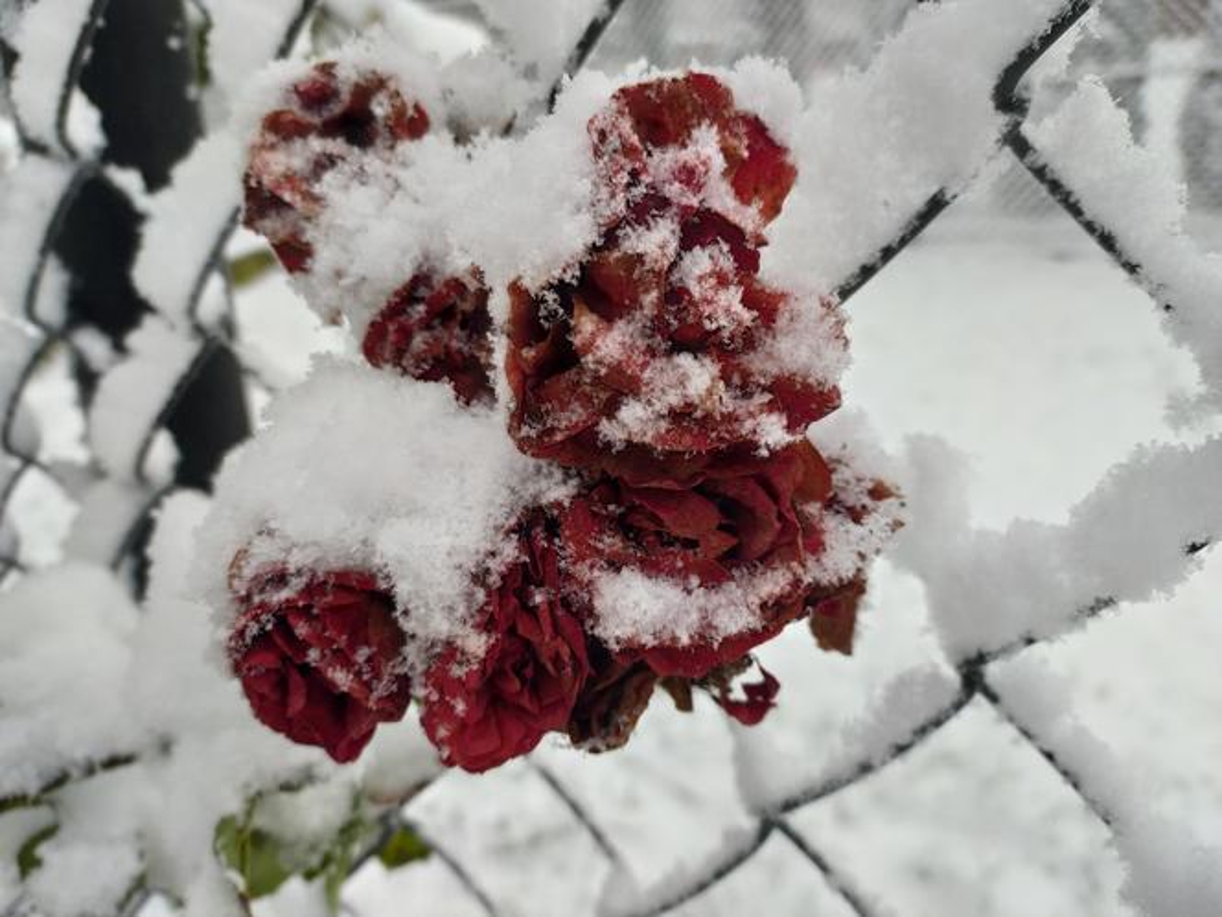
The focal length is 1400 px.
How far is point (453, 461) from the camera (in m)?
0.16
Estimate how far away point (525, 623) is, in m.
0.15
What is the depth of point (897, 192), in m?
0.16
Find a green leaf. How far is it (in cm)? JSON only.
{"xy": [251, 857], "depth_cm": 22.4}
